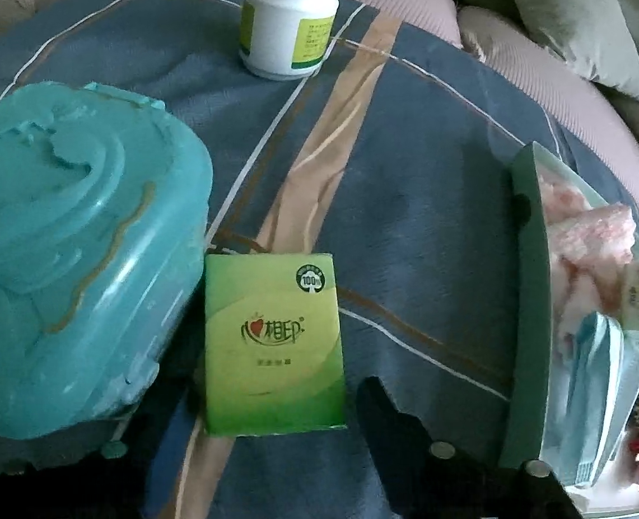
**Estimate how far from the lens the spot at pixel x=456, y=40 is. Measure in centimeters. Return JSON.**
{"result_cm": 41.6}

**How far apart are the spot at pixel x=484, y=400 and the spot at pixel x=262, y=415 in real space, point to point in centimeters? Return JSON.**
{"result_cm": 10.8}

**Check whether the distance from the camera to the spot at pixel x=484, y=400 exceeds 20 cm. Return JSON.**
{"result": false}

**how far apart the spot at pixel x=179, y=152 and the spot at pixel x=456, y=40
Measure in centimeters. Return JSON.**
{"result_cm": 53.2}

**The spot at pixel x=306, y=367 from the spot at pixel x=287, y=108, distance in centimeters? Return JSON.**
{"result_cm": 15.1}

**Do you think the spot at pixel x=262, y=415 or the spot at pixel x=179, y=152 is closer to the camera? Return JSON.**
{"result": "spot at pixel x=179, y=152"}

